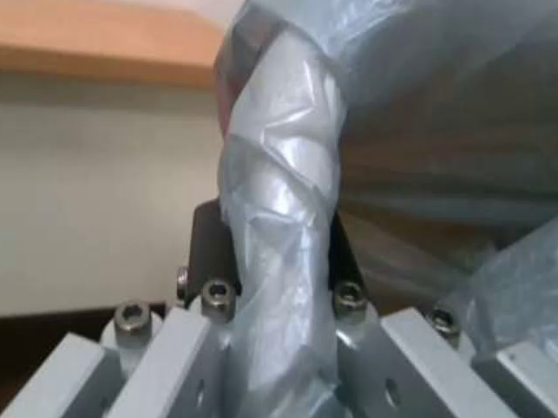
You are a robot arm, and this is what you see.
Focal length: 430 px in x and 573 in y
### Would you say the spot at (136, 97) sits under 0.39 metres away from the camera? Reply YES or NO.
YES.

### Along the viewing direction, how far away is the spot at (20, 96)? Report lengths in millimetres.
247 millimetres.

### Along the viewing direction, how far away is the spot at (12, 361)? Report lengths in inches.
22.1 inches.

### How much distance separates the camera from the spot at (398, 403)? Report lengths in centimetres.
8.9 centimetres.

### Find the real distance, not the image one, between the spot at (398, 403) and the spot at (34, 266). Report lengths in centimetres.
28.2 centimetres.

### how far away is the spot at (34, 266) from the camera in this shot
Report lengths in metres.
0.287 metres.

